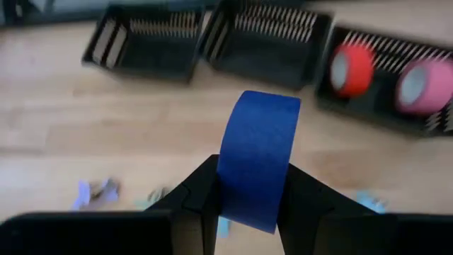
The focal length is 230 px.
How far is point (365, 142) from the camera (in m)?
0.29
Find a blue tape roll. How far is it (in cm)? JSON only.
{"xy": [258, 137], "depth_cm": 8.1}
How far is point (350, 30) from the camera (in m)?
0.28
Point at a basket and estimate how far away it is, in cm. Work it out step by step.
Position in the image: (398, 50)
Endpoints: (381, 124), (400, 38)
Size in the image = √((400 - 381)² + (124 - 38)²) = 88 px
Actual size ≈ 10.5 cm
Depth = focal length · actual size / size in the image = 230 · 10.5 / 88 = 27.4 cm
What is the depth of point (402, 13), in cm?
34.6
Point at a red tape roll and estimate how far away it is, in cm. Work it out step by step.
Position in the image: (351, 67)
Endpoints: (352, 45), (352, 96)
Size in the image = 96 - 45 = 51 px
Actual size ≈ 6.0 cm
Depth = focal length · actual size / size in the image = 230 · 6.0 / 51 = 27.1 cm
